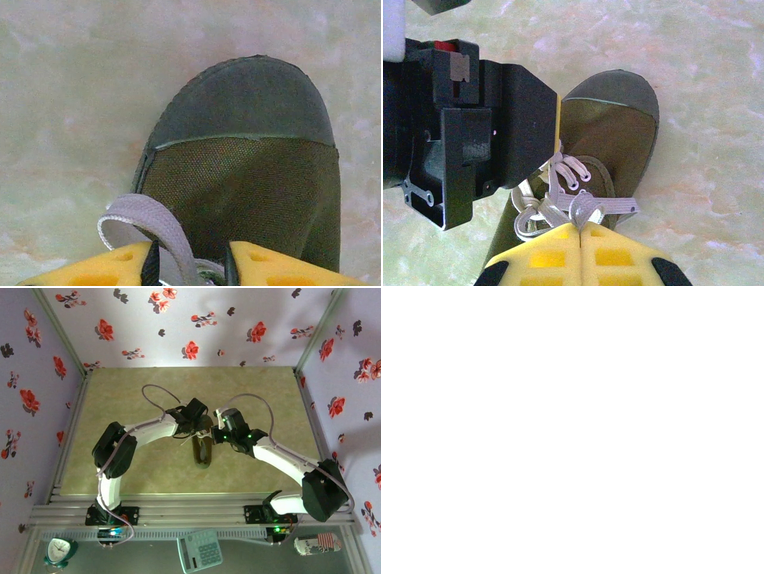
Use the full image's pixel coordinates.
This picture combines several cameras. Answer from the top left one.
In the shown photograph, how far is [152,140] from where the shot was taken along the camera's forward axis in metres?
0.13

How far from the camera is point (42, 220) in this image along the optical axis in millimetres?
141

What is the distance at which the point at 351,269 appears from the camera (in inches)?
7.36

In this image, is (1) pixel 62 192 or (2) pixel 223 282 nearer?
(2) pixel 223 282

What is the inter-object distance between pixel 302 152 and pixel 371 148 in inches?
3.57

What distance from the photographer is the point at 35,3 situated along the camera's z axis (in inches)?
5.64

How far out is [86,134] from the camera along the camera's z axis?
148 millimetres

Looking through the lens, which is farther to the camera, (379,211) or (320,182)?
(379,211)

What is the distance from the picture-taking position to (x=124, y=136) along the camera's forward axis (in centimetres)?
15.3

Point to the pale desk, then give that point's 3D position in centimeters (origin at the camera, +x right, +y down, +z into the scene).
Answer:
(33, 72), at (-7.3, -3.3, 14.2)

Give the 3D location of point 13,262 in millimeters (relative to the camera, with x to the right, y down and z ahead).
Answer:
(-80, 54, 137)

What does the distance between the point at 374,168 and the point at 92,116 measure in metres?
0.17

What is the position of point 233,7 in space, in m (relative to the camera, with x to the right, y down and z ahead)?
(0.024, -0.076, 0.172)

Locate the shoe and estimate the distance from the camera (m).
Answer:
(251, 166), 0.128 m

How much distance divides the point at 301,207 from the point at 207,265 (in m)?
0.05

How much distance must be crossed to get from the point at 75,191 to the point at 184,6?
11.0 cm

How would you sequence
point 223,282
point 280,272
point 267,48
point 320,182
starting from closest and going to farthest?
point 280,272 → point 223,282 → point 320,182 → point 267,48

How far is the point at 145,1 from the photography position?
15.8cm

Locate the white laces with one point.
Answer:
[148, 221]

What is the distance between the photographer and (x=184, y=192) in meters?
0.12
